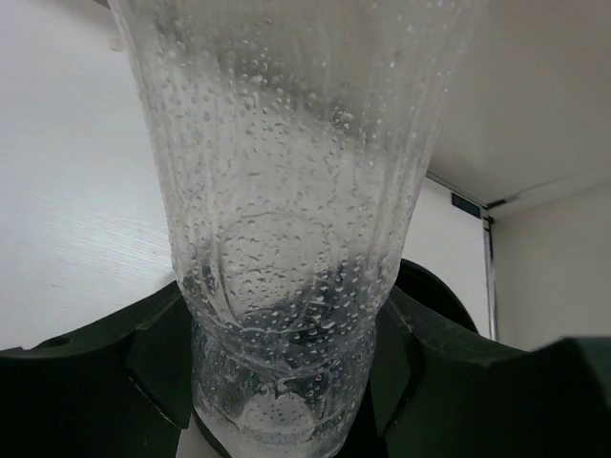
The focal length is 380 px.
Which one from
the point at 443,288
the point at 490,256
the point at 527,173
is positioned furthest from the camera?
the point at 490,256

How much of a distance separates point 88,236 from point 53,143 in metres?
0.125

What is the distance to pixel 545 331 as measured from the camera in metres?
0.794

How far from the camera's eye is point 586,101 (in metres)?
0.600

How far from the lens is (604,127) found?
643 mm

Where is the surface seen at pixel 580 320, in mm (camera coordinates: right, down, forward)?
(567, 176, 743)

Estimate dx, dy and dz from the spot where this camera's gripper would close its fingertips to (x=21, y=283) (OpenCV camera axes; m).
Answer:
(-0.296, 0.039, 0.254)

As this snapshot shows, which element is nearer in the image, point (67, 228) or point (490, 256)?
point (67, 228)

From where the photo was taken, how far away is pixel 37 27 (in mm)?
488

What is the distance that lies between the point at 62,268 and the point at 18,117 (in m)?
0.193

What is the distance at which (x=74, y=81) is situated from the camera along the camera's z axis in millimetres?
493

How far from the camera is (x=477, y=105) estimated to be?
2.102 ft

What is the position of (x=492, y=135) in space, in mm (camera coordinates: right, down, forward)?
(367, -183, 703)

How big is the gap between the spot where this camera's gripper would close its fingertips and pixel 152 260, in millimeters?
379

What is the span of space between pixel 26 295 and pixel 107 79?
305 millimetres

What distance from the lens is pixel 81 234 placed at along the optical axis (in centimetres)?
44.8

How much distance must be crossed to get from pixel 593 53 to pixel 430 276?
0.457 meters

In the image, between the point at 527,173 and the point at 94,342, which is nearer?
the point at 94,342

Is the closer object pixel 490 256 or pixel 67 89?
pixel 67 89

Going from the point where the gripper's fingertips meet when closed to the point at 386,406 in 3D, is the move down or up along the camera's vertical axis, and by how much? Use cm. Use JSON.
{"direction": "down", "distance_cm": 2.5}

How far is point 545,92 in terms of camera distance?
1.948ft

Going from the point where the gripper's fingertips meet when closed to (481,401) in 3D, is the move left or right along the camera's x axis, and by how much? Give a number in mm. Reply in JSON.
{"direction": "right", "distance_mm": 30}

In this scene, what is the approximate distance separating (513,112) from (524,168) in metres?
0.185

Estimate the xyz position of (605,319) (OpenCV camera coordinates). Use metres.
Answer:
(0.588, 0.166, 0.709)

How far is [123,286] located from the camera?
1.491ft

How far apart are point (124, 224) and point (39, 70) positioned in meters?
0.227

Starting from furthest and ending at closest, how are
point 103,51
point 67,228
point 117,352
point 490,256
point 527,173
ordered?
point 490,256 → point 527,173 → point 103,51 → point 67,228 → point 117,352
